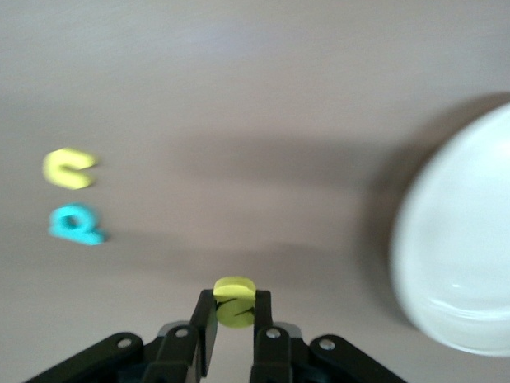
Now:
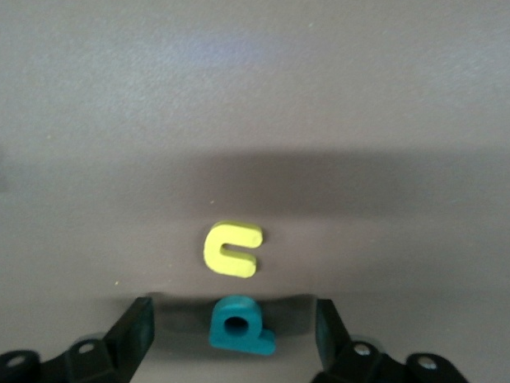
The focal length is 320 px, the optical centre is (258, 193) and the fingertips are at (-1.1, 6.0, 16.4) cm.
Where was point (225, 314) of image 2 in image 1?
[61, 213]
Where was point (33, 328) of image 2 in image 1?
out of view
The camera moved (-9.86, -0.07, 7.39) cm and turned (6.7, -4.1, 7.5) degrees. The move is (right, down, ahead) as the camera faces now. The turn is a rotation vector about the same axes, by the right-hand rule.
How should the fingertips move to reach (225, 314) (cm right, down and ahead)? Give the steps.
Match in image 1: (61, 213)
Lens distortion: small
With the camera's turn undone = (61, 213) rotated by (-6.7, 4.1, -7.5) degrees = (95, 273)
Shift in x = 95 - 225 = -130 px
Pixels from centre = 95 - 258 = -163 px
Depth = (focal length × move right - pixels from centre × move ahead) / shift = (320 × (-9.86) - (-163) × 7.39) / (-130) = (-3155.2 - (-1204.57)) / (-130) = -1950.63 / (-130) = 15.0 cm
Right of the camera = (x - centre x) × depth / focal length = (225 - 258) × 15.0 / 320 = -1.5 cm
Down from the camera = (y - centre y) × depth / focal length = (314 - 193) × 15.0 / 320 = 5.7 cm
From the fingertips = (right, down, depth) - fingertips = (-1.5, 5.7, 15.0) - (-1.1, 6.0, 16.4) = (-0.4, -0.3, -1.4) cm
Would closing now pinch that exact spot? yes
